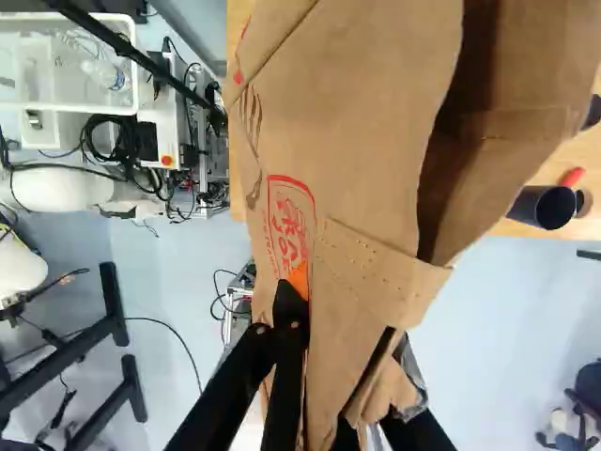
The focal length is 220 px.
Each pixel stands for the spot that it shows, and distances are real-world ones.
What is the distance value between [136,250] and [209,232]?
48.3 centimetres

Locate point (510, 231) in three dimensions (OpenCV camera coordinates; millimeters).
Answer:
(540, -9, 597)

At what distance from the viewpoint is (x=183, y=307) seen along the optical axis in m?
1.46

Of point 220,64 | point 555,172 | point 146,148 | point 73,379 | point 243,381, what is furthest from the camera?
point 73,379

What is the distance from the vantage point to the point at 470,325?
1.49 m

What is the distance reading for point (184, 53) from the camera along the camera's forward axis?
1.16m

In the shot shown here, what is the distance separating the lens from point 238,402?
0.10 meters

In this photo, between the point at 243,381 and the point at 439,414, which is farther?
the point at 439,414

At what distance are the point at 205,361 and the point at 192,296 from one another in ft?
1.62

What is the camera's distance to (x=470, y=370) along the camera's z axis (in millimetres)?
1566

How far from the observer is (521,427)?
1682 mm

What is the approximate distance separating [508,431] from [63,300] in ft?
11.12

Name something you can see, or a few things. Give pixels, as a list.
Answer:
- bag (357, 123)

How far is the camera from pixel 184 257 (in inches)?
54.12

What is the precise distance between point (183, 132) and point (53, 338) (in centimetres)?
188.7

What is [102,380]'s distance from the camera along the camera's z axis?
1.59 m

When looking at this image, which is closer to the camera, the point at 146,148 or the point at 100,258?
the point at 146,148

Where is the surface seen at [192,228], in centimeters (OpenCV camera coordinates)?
(-67.9, -3.5, 132.2)
